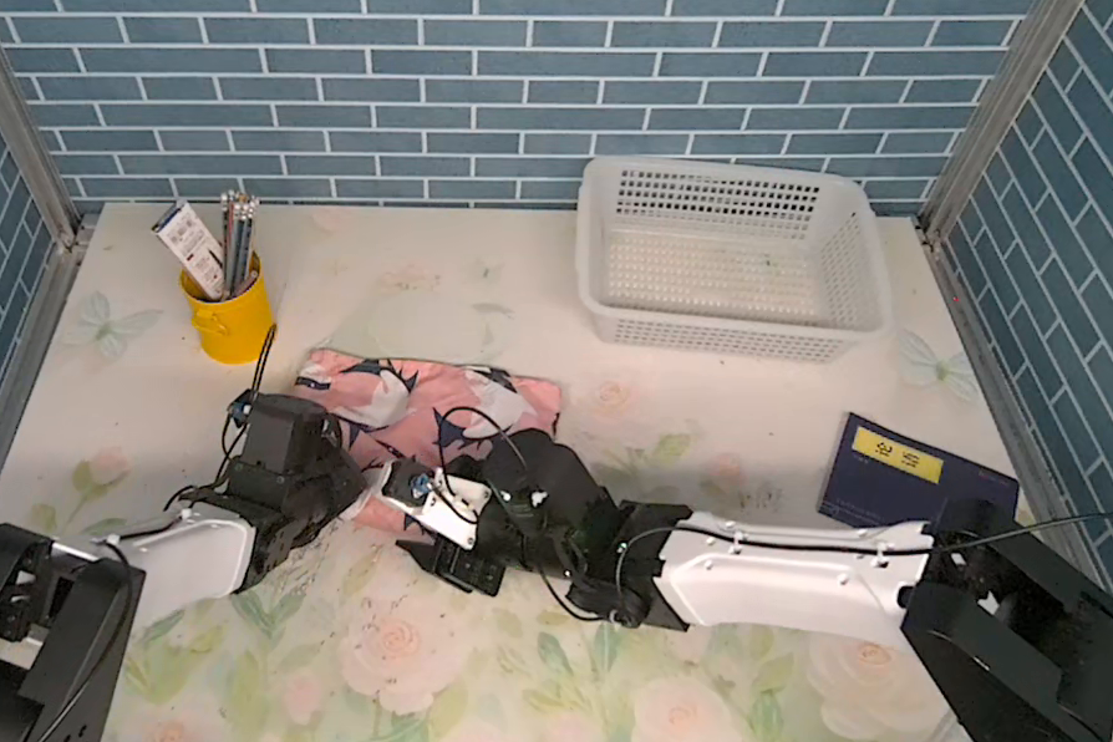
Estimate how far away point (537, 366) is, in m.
1.064
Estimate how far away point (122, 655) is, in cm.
49.0
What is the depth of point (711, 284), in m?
1.162
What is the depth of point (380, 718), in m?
0.833
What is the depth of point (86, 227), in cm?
124.4
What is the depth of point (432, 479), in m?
0.719
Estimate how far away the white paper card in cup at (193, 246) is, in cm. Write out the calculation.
Opposite edges: (163, 209), (223, 283)
Actual span: about 10.8 cm
Span in the image = sqrt((223 - 163)^2 + (283 - 209)^2) = 95 px
Focal length: about 920 px
Distance = focal length * actual span / span in the image = 920 * 10.8 / 95 = 104.6 cm
